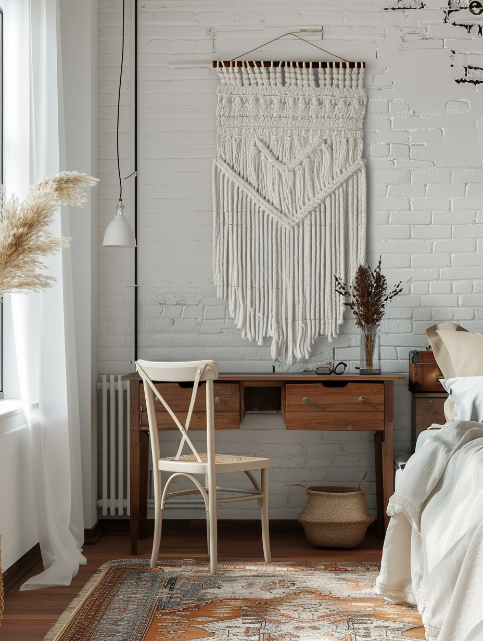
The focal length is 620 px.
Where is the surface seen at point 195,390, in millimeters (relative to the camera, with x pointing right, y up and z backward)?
(-191, -291, -2580)

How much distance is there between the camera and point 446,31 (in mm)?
3318

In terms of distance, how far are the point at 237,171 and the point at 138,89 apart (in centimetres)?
70

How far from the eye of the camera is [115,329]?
3.36 meters

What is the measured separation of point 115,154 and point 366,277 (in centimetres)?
149

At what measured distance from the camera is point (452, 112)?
10.9ft

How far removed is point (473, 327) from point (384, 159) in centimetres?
101

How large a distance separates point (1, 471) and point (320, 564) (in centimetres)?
140

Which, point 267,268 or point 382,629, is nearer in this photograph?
point 382,629

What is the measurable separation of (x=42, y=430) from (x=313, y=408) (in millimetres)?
1190

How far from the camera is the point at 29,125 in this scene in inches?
101

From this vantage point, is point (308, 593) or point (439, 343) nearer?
point (308, 593)

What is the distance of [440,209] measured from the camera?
3.32m

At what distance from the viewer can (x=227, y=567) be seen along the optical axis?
2666 millimetres

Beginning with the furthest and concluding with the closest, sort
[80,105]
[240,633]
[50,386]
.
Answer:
[80,105]
[50,386]
[240,633]

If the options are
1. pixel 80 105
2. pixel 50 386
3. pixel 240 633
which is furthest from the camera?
pixel 80 105

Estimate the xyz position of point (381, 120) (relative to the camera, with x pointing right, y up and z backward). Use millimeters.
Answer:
(748, 1069, -3326)

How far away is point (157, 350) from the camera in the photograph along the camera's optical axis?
336cm

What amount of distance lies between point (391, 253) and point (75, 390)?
69.7 inches

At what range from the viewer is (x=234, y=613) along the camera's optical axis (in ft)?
7.16

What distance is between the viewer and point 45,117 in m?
2.63

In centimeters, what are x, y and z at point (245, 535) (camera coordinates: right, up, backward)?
(2, -111, -321)

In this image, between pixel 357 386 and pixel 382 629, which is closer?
pixel 382 629
